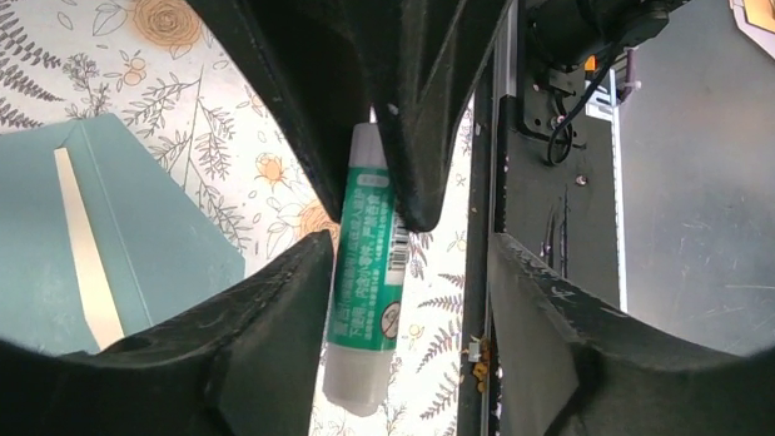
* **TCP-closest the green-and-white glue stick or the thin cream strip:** the green-and-white glue stick
